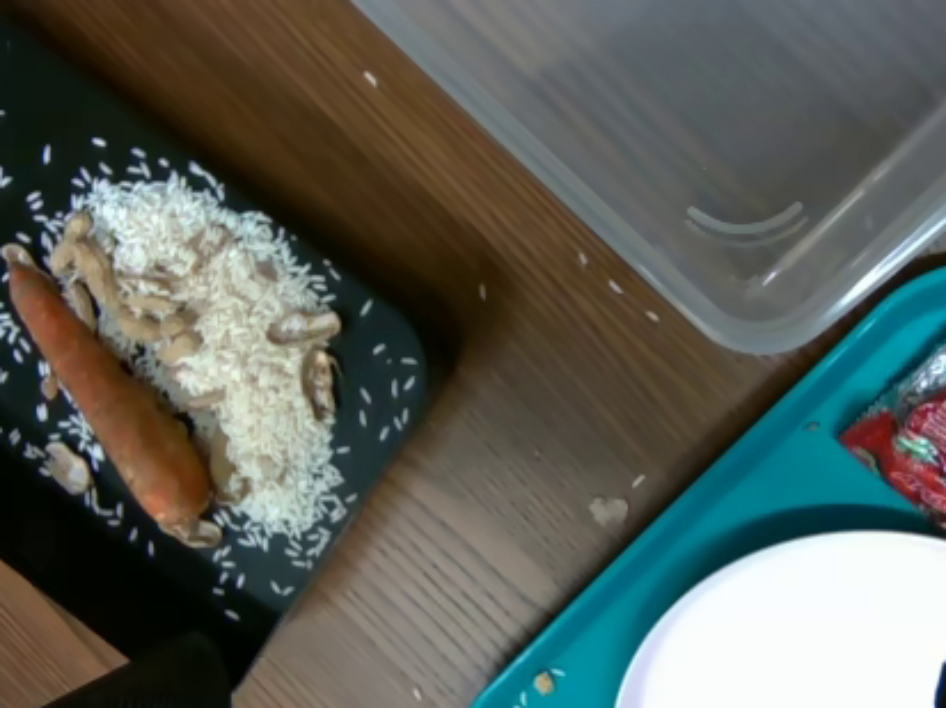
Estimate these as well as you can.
**Should the carrot go left or right, in this view, to end up in line with the gripper?**
Right.

**Is the end effector positioned to the right of the black tray at pixel [14, 106]? Write 1 for yes and 0 for no.**
1

**In the photo, which way is toward the black tray at pixel [14, 106] for the gripper, vertically speaking?**
Up.

**Regarding the picture, is the carrot down or up from the black tray at pixel [14, 106]?**
Down.

